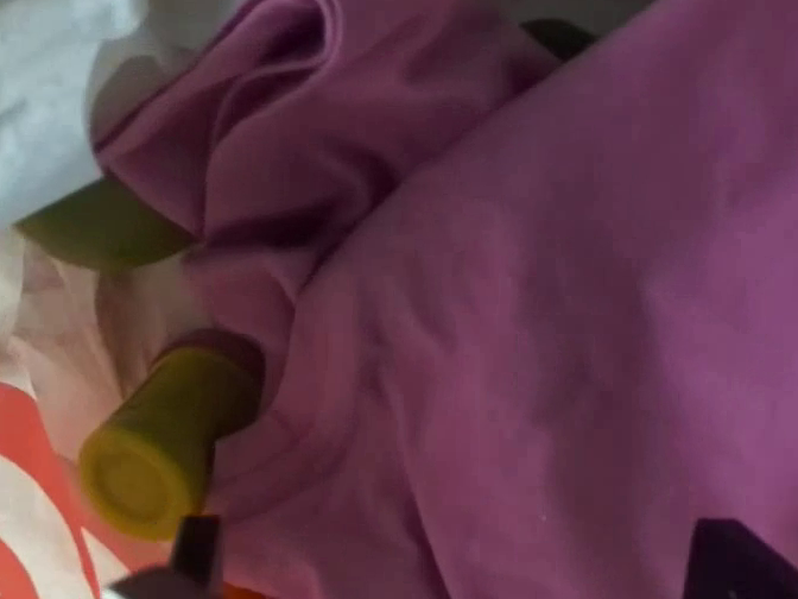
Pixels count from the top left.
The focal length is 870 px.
How far should the jaws open to grab the yellow container at column 144, row 456? (in cm) Digits only. 3.1
Measure the yellow container at column 144, row 456 for me, longest side. (in cm) Digits only. 6.2
Depth of the yellow container at column 144, row 456 from the viewer? (in cm) Digits only. 24.5
What's the z-distance of the pink cloth at column 677, row 310 from the camera? (in cm) Digits only. 17.6
